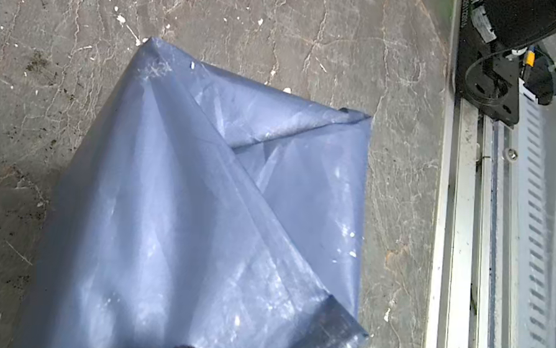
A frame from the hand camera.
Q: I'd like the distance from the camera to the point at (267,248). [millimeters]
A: 102
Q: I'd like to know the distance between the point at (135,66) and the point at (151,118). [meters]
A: 0.016
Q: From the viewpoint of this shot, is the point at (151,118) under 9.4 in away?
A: Yep.
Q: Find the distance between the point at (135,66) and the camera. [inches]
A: 4.1
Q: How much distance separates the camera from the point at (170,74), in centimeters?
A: 10.6
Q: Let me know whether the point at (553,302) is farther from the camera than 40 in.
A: Nope.
